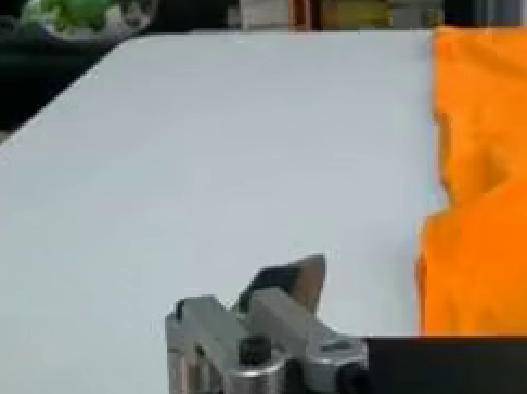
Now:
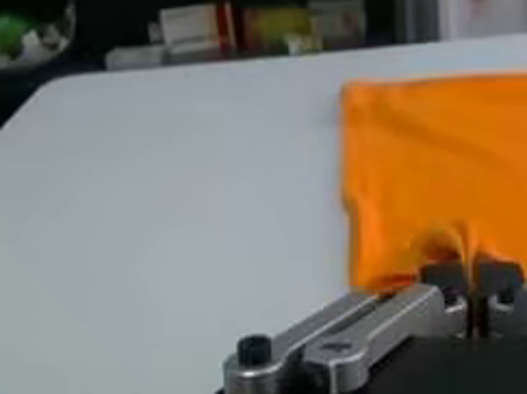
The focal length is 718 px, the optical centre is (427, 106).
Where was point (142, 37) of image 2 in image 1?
[220, 21]
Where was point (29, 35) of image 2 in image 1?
[112, 10]
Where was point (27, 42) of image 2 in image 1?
[110, 16]
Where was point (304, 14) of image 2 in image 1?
[383, 7]
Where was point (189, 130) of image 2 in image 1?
[269, 94]
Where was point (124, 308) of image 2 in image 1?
[191, 268]
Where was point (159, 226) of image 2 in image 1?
[233, 185]
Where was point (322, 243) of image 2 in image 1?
[411, 218]
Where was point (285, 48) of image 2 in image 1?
hidden
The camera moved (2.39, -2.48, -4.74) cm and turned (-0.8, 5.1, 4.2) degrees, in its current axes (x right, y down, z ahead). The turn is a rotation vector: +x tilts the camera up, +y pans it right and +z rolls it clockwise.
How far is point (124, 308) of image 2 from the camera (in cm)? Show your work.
In image 1: (191, 268)
Lens distortion: small
With the camera's turn undone = (191, 268) rotated by (0.8, -5.1, -4.2) degrees = (132, 282)
Shift in y = 282 - 308 = -26 px
Pixels from centre = 282 - 106 = 176 px
Depth = (focal length * move down - pixels from centre * move ahead) / shift = (718 * (-2.48) - 176 * (-4.74)) / (-26) = (-1780.64 - (-834.24)) / (-26) = -946.4 / (-26) = 36.4 cm
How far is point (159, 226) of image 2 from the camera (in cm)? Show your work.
In image 1: (233, 185)
Lens distortion: small
With the camera's turn undone = (233, 185) rotated by (0.8, -5.1, -4.2) degrees = (169, 194)
Shift in y = 194 - 226 = -32 px
Pixels from centre = 194 - 106 = 88 px
Depth = (focal length * move down - pixels from centre * move ahead) / shift = (718 * (-2.48) - 88 * (-4.74)) / (-32) = (-1780.64 - (-417.12)) / (-32) = -1363.52 / (-32) = 42.6 cm
